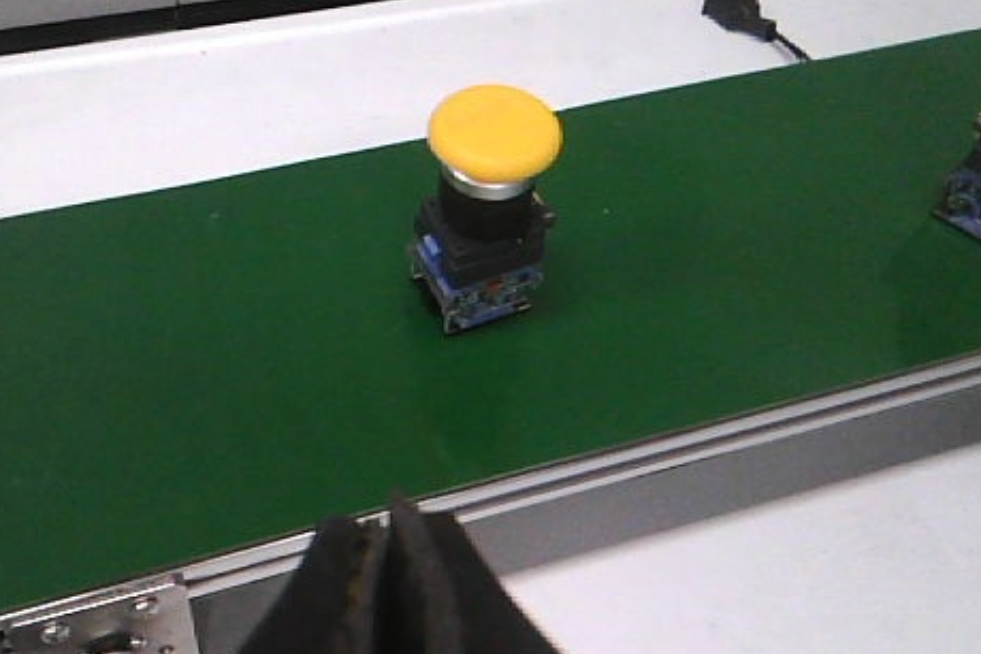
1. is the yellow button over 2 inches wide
No
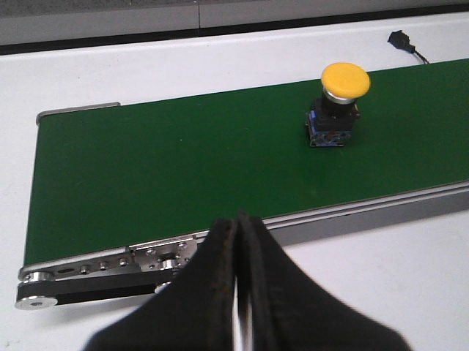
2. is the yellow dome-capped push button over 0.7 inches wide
Yes
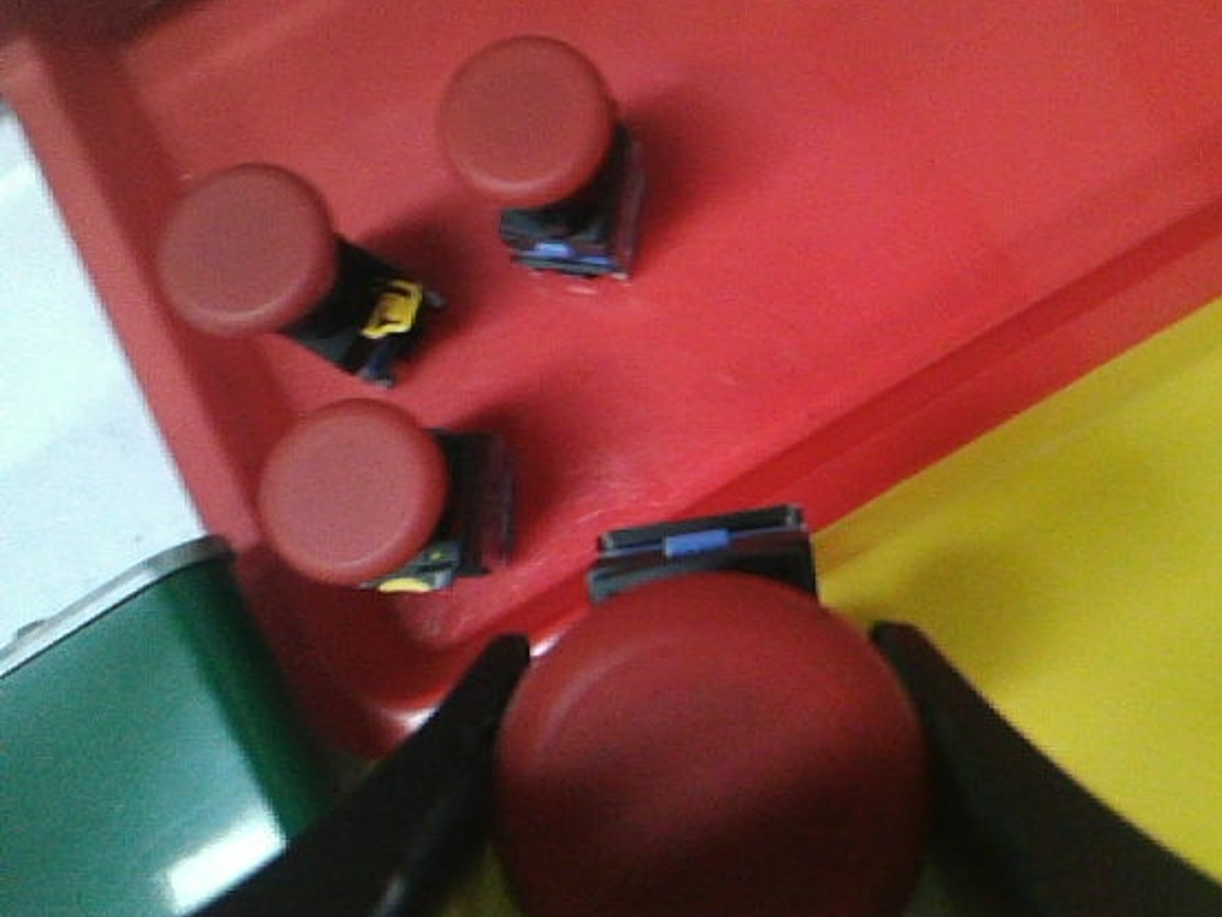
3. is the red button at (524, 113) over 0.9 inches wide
Yes
